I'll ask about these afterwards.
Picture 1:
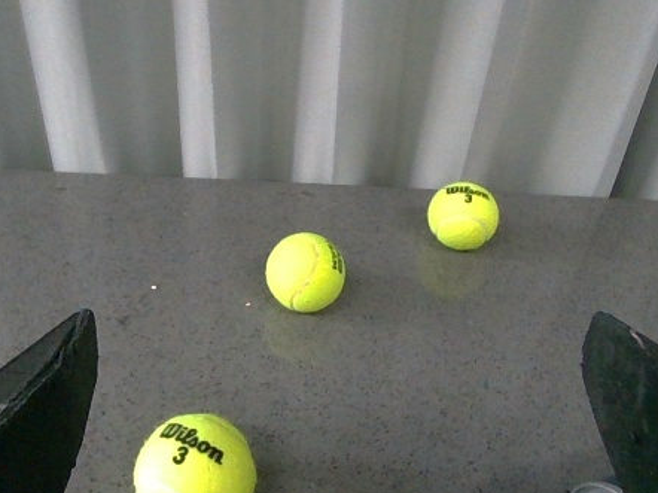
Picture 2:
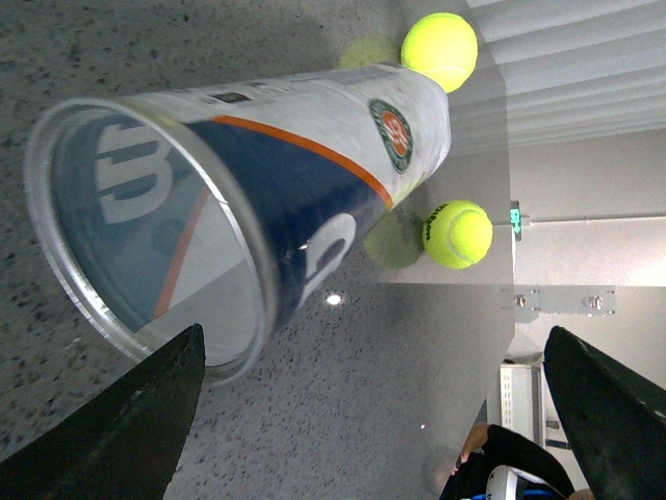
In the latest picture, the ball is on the right.
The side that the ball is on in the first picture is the left.
